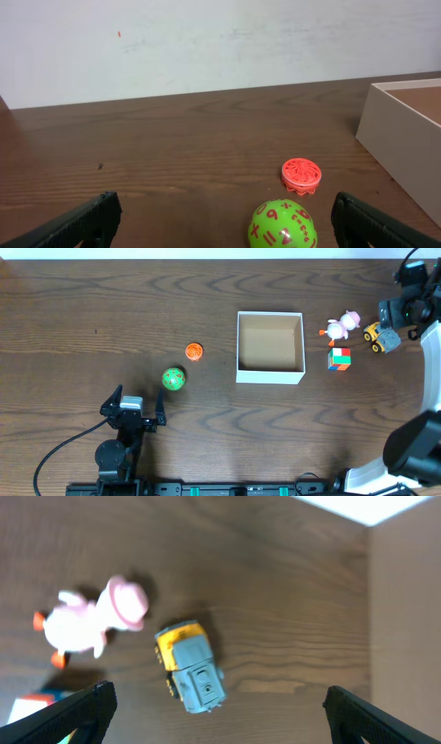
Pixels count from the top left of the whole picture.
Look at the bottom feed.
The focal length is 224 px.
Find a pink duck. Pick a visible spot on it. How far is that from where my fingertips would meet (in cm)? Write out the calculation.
Where the fingertips would meet: at (217, 701), depth ≈ 9.5 cm
Pink duck: at (93, 620), depth ≈ 23.7 cm
Forward = object depth − fingertip depth = 23.7 − 9.5 = 14.2 cm
Right of the fingertips ≈ -13.3 cm
Down from the fingertips ≈ -3.3 cm
Distance = √(forward² + right² + down²) = √(14.2² + (-13.3)² + (-3.3)²) = 19.7 cm
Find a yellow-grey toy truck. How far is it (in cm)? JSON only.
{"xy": [191, 676], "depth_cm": 23.6}
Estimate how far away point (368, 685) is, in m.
0.41
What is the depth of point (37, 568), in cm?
25.8
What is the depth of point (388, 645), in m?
0.41
